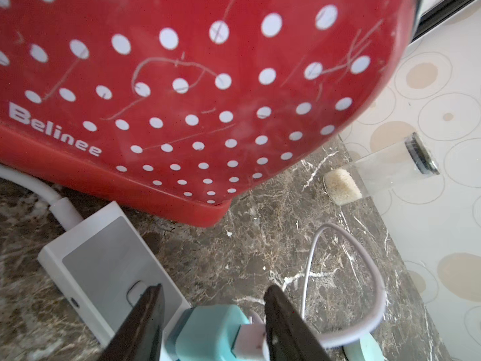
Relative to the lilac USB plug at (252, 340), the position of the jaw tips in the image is higher.
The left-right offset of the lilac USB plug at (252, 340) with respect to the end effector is 19mm to the right.
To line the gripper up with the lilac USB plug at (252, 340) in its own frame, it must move 26mm down.
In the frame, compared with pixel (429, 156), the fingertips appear lower.
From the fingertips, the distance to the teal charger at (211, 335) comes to 28mm.
